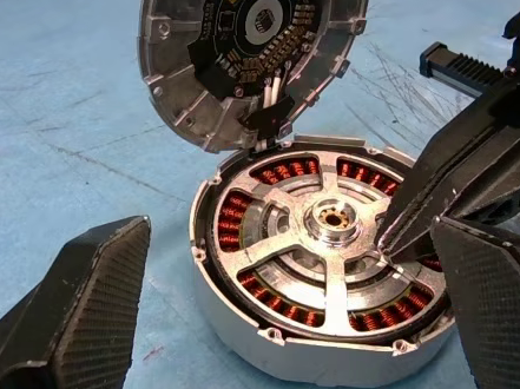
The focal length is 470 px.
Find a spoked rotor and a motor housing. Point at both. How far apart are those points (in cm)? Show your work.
Spoked rotor: pixel (330, 271), depth ≈ 13.6 cm
Motor housing: pixel (270, 345), depth ≈ 12.3 cm
Difference in the image plane ≈ 2.5 cm
Depth difference = 13.6 − 12.3 = 1.3 cm
Total distance = √(difference in the image plane² + depth difference²) = √(2.5² + 1.3²) = 2.8 cm
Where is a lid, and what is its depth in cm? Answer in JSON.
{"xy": [254, 20], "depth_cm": 14.2}
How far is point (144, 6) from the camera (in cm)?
11.4
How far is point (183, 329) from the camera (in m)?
0.153
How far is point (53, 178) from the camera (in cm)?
20.0
